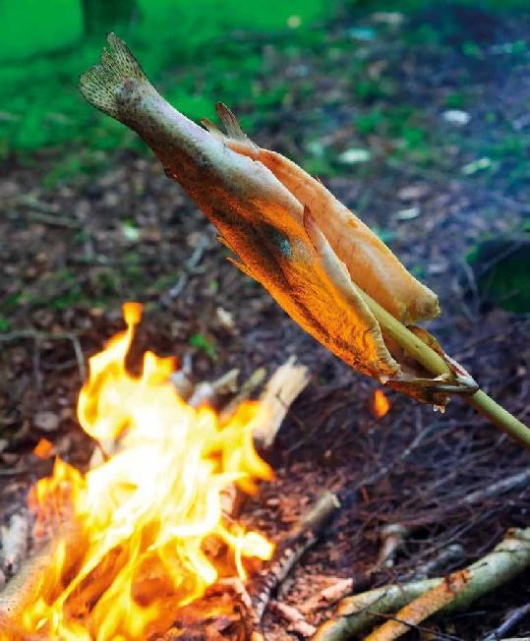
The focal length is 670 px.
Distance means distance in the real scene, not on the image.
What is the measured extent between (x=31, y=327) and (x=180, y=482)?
2273mm

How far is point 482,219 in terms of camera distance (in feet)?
17.5

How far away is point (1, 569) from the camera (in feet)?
7.93

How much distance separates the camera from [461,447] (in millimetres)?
3221

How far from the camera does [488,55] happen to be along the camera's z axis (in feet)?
27.9

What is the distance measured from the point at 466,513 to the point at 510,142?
15.0 ft

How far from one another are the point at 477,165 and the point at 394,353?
4702 mm

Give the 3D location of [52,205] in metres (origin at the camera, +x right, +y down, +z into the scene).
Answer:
(-1.94, -1.05, 6.09)

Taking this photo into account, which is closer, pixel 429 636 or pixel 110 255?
pixel 429 636

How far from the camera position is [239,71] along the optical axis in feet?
29.1

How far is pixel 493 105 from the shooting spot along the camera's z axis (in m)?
7.24

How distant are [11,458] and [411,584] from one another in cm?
221

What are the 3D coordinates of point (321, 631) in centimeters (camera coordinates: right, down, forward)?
(18, 102, 219)

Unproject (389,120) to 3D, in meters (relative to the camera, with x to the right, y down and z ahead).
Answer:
(1.37, -2.20, 7.33)

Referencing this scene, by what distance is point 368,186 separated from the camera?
621 cm

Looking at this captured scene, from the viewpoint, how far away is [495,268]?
14.0 feet

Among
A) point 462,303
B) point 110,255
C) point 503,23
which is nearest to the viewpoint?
point 462,303

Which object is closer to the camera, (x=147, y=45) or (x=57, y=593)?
(x=57, y=593)

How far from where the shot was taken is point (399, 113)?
24.4 ft

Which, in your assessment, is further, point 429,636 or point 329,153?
point 329,153

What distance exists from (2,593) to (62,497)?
57 cm

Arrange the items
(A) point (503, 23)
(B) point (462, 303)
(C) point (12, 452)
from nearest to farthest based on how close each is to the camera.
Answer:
(C) point (12, 452)
(B) point (462, 303)
(A) point (503, 23)

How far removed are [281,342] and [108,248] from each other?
75.4 inches
